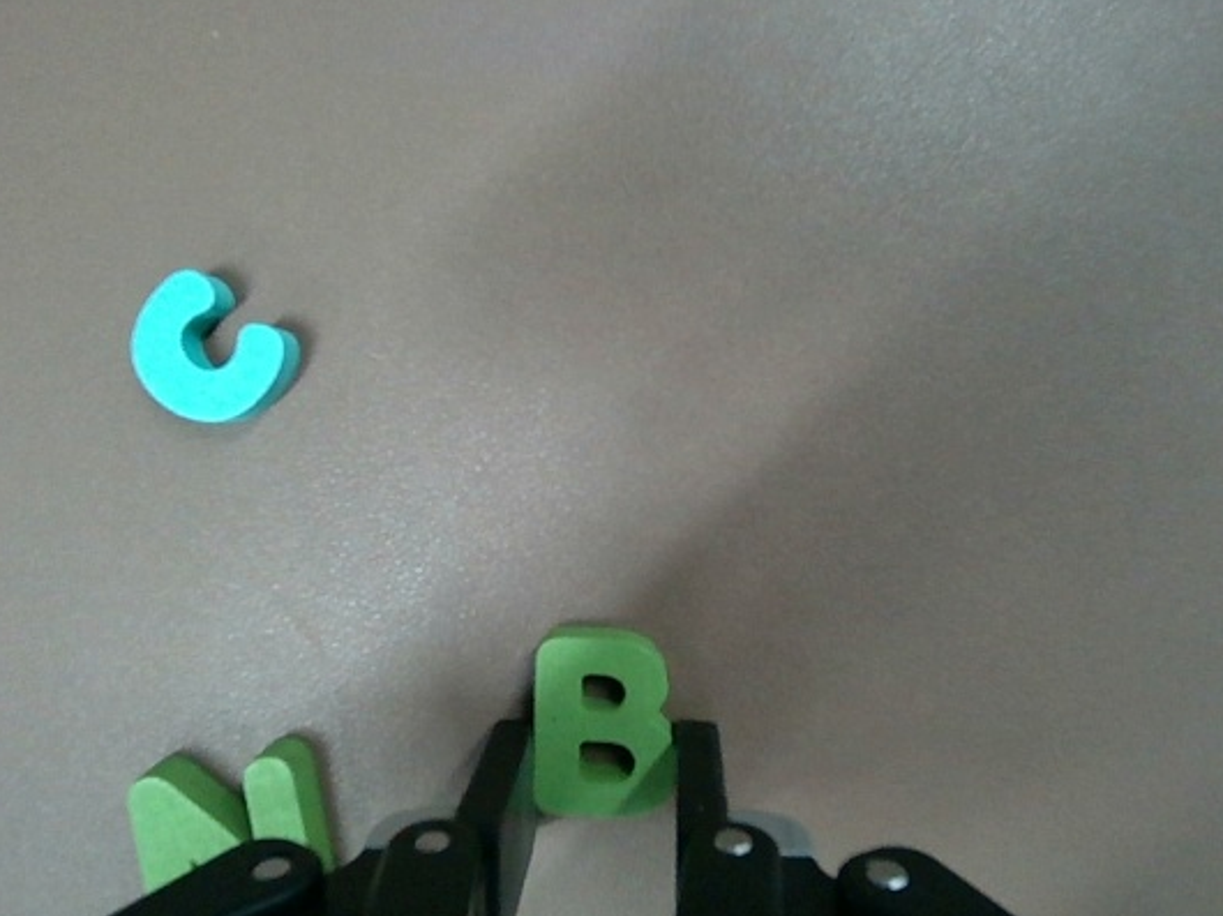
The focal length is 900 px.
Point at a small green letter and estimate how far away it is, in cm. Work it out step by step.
Pixel: (603, 734)
Opposite edges: (604, 628), (604, 815)
Span in pixels = 815 - 628 = 187 px
Real span: about 3.2 cm
Depth = focal length * real span / span in pixels = 900 * 3.2 / 187 = 15.4 cm
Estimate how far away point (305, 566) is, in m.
0.156
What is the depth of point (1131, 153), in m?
0.153
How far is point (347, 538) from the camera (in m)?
0.156
